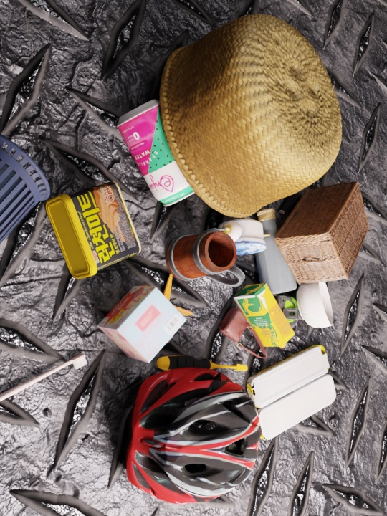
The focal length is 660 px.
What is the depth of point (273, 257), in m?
1.239
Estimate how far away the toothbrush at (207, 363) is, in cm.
115.5
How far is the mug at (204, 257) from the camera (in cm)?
113.2
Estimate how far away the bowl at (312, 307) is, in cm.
128.8
